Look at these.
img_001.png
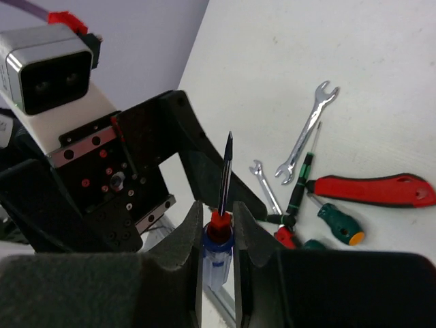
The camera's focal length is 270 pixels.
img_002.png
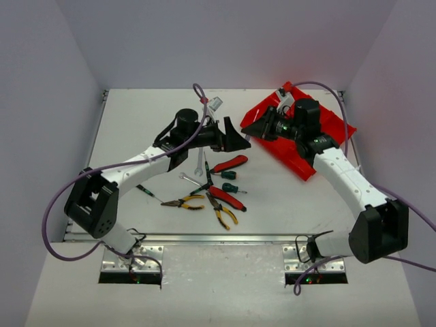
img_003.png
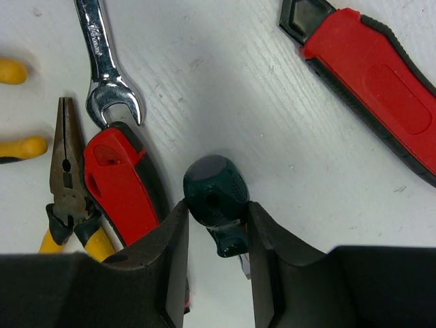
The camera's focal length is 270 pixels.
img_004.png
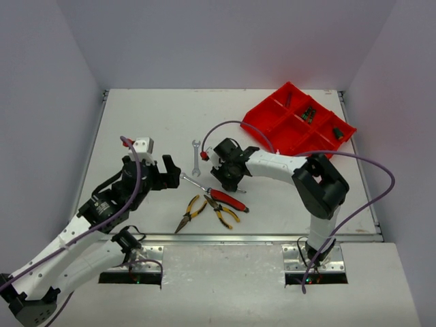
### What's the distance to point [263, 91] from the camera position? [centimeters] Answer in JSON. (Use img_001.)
{"answer_cm": 50.0}

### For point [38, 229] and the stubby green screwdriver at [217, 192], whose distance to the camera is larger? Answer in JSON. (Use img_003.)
{"answer": "point [38, 229]"}

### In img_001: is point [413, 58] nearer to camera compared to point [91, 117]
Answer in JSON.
{"answer": false}

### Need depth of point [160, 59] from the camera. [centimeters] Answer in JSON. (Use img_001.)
{"answer_cm": 73.4}

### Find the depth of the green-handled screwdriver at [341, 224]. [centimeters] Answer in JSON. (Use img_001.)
{"answer_cm": 32.7}

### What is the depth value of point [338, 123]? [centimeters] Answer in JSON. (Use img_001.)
{"answer_cm": 38.2}

